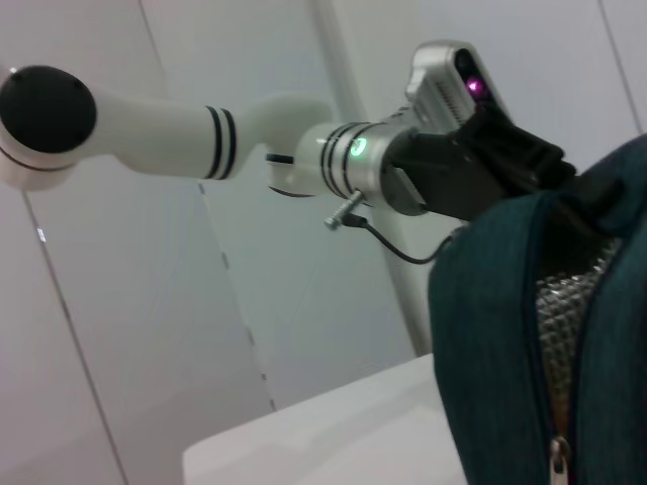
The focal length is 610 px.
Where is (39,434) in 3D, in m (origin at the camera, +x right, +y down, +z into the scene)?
(-0.637, 0.419, 1.356)

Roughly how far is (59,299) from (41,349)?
0.372ft

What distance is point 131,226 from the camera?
1402 millimetres

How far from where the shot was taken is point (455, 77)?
1.248ft

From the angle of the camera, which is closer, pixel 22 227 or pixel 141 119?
pixel 141 119

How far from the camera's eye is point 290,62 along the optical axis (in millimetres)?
1413

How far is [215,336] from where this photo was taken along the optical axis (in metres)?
1.424

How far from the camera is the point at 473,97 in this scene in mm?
381

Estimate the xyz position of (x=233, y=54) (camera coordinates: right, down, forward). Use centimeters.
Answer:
(-22.4, -43.8, 141.3)

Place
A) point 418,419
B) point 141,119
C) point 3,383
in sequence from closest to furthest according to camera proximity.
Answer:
point 141,119 < point 418,419 < point 3,383

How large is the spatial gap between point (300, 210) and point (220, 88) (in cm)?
33.5

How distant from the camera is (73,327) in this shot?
138.5 centimetres

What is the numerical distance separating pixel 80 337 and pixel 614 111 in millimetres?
1172

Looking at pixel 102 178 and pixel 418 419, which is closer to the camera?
pixel 418 419

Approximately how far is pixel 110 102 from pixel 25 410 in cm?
117.6

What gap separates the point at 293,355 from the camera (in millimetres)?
1436

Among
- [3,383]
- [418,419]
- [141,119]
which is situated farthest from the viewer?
[3,383]

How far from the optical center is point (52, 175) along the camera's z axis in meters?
0.417

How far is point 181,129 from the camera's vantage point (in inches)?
17.22

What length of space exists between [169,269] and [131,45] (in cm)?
51.5

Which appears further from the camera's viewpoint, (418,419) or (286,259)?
(286,259)

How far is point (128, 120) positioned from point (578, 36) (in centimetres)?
50.0

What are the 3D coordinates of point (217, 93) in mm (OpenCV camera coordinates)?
(-259, -348, 1415)
